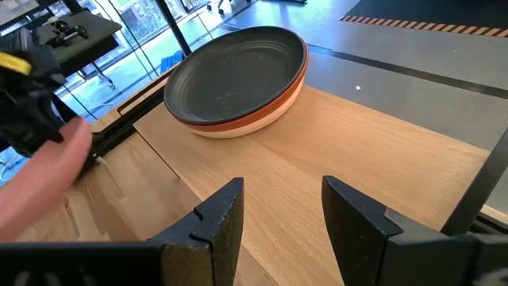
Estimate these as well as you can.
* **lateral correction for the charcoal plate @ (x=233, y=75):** left
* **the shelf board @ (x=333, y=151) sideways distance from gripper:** 2.6 in to the right
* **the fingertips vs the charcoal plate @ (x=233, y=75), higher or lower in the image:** lower
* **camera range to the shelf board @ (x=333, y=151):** 10.3 in
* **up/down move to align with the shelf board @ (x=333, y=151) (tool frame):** 1.7 in down
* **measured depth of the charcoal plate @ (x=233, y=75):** 14.7 in
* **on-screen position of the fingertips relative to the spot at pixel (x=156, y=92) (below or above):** below
